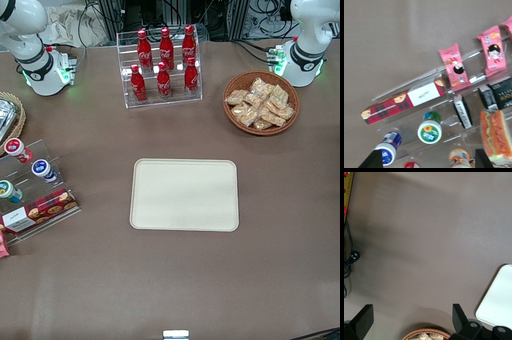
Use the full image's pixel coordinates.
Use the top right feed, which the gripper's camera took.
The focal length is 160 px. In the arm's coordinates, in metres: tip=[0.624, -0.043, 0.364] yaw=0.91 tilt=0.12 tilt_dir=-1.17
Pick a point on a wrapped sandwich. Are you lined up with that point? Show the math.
Wrapped sandwich: at (497, 137)
Spot straight below the gripper: (442, 92)
Error right in the picture ≈ 0.110 m
Error up in the picture ≈ -0.065 m
Picture right, in the arm's axes = (cos(yaw), sin(yaw)) = (cos(0.91), sin(0.91)) = (0.614, 0.790)
Picture up, in the arm's axes = (-sin(yaw), cos(yaw)) = (-0.790, 0.614)
Move = error right * picture right + error up * picture up = 0.110 * (0.614, 0.790) + (-0.065) * (-0.790, 0.614) = (0.119, 0.047) m
Target = tip + move = (0.624, -0.043) + (0.119, 0.047) = (0.743, 0.004) m
Length of the move = sqrt(0.119^2 + 0.047^2) = 0.128 m
Lined up (within 0.02 m)? 0.128 >= 0.02, so no
